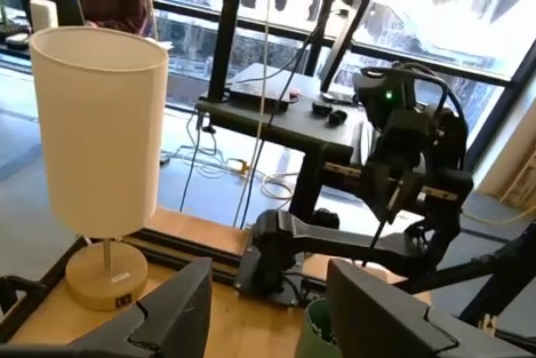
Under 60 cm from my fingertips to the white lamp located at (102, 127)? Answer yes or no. yes
